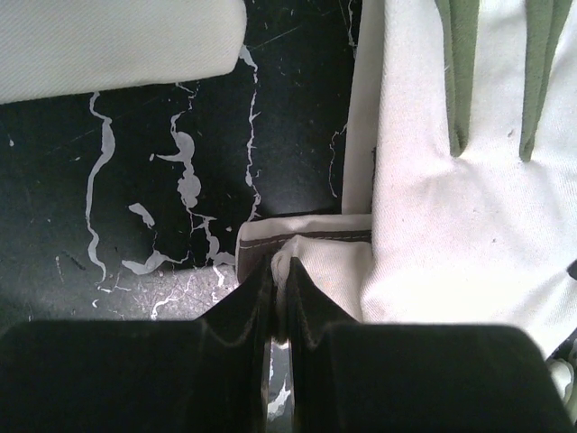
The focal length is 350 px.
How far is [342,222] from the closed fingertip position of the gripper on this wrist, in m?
0.032

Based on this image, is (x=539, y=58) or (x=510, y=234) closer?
(x=539, y=58)

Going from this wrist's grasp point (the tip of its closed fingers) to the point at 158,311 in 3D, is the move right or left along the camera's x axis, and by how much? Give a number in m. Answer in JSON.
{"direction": "left", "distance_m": 0.051}

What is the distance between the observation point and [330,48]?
0.131 m

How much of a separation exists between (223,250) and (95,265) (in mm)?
49

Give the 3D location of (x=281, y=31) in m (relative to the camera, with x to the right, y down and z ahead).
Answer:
(0.000, -0.067, 0.124)

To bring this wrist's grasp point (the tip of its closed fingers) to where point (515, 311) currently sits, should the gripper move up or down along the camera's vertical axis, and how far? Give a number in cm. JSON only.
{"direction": "down", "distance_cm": 2.8}

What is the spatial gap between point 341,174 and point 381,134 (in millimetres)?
33

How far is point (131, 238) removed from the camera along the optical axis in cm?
13.3

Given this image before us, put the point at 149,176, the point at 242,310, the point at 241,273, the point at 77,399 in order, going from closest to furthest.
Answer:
the point at 77,399
the point at 242,310
the point at 149,176
the point at 241,273

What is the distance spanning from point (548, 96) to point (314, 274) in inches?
4.45

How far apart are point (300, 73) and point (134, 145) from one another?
0.215 ft

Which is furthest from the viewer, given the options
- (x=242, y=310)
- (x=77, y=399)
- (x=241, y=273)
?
(x=241, y=273)

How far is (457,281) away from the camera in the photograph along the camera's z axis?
15.3cm

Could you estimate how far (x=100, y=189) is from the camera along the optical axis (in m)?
0.124

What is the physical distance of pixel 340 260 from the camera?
13.9cm

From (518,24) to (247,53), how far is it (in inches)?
3.80

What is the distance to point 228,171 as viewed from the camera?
0.447ft

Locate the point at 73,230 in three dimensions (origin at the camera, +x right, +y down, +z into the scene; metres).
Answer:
(-0.075, 0.004, 0.126)

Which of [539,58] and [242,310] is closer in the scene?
[242,310]

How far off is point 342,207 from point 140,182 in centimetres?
8.2

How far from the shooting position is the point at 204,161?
0.432ft

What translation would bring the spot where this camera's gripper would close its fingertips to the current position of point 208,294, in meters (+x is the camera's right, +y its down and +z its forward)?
(-0.031, 0.014, 0.003)

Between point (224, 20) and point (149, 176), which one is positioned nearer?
point (224, 20)

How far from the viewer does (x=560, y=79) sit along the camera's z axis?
0.133 m

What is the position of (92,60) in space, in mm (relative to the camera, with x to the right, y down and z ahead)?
(-56, -47, 103)

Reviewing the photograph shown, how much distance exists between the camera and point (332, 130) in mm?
143
